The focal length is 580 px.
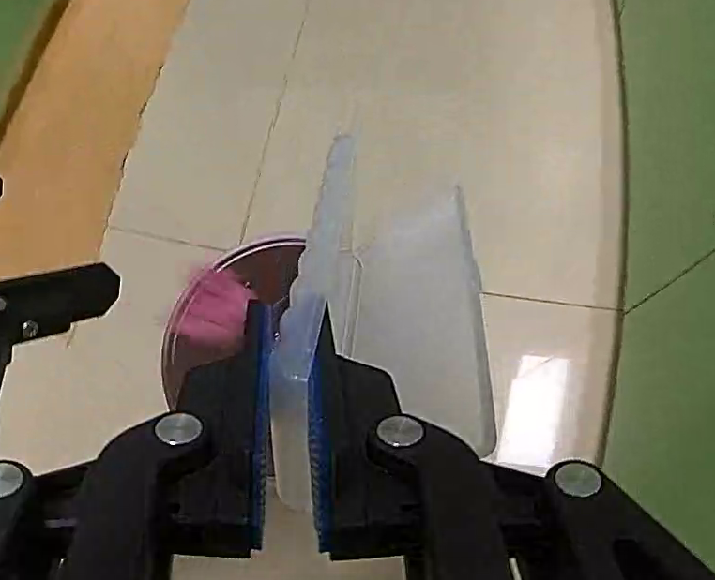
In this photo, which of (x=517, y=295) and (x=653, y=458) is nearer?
(x=653, y=458)

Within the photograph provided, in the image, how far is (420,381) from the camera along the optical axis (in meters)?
0.17

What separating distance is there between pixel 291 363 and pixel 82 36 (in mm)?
964

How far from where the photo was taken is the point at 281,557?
0.61m

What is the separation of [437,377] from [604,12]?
2.541 ft

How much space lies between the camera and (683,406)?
378mm

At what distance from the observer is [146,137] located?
766 mm

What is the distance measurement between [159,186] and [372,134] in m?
0.30

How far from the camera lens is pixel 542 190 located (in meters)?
0.68

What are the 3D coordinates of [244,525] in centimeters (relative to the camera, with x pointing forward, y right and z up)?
(6.9, -1.3, -3.1)

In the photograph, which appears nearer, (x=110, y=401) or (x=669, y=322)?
(x=669, y=322)

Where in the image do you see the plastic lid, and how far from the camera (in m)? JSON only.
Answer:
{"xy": [327, 245], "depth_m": 0.138}

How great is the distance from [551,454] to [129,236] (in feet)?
1.95

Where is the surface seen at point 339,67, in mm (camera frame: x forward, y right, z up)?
(755, -22, 305)

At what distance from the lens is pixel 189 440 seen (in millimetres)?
78

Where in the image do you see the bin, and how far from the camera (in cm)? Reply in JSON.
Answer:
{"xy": [188, 311], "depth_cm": 47.7}

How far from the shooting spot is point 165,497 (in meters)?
0.07

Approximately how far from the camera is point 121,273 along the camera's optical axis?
0.72 m

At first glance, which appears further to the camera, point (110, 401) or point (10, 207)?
point (10, 207)
